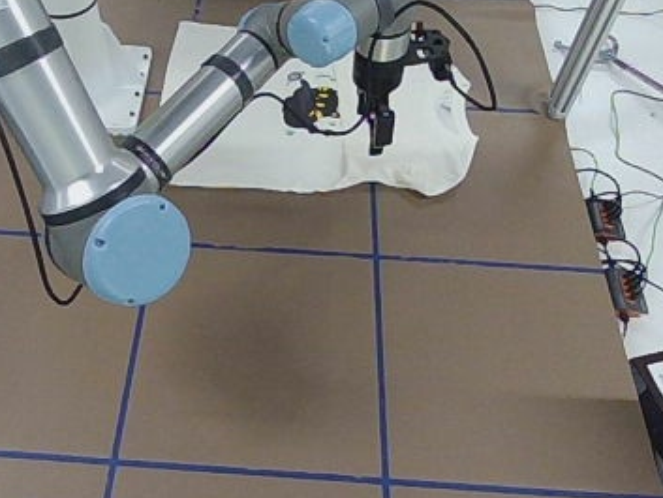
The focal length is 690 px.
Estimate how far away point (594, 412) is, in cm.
106.3
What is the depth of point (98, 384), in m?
1.089
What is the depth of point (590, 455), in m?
1.027
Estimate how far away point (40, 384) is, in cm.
108.9
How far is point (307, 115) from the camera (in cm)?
143.0
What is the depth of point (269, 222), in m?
1.276
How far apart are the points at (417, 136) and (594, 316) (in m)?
0.482
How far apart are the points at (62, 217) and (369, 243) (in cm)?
70.2
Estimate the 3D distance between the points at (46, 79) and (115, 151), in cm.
9.8
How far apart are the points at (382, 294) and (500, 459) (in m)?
0.322
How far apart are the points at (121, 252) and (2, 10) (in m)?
0.241
